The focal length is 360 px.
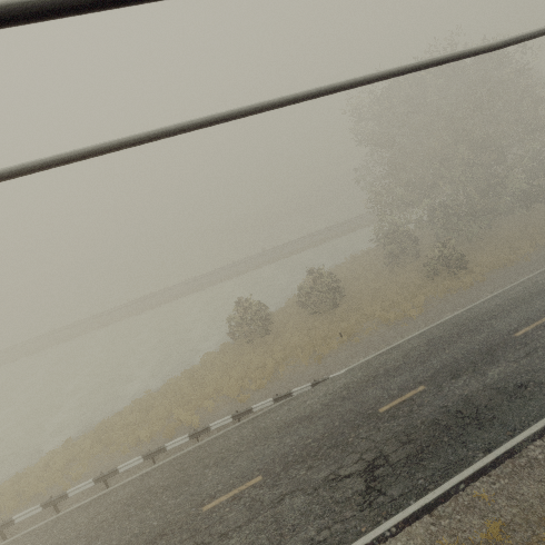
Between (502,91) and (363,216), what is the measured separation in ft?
85.9

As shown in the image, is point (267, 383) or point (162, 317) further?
point (162, 317)

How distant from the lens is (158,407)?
63.6 feet

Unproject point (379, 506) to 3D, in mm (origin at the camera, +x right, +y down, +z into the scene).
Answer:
(3100, 6850, 10834)

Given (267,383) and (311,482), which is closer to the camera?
(311,482)

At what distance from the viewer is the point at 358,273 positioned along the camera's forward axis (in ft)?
104

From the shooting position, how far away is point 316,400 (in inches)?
637

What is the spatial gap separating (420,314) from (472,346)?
4.78 m

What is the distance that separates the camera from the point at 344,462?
41.2 feet

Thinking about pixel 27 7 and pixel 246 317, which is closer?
pixel 27 7

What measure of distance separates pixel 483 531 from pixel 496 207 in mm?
26554

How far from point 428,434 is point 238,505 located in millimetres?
6901

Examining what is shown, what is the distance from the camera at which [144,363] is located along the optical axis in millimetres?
27645

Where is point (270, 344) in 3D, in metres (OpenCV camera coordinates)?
(-0.19, 4.69, 23.52)

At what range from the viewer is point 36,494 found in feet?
51.6

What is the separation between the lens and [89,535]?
12.5 meters

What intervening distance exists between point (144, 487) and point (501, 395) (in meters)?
14.0

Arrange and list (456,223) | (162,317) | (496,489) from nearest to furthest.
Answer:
(496,489) < (456,223) < (162,317)

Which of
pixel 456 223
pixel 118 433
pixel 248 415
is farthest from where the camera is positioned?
pixel 456 223

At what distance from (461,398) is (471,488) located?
3688mm

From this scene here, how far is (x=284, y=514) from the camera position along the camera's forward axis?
11.3 metres
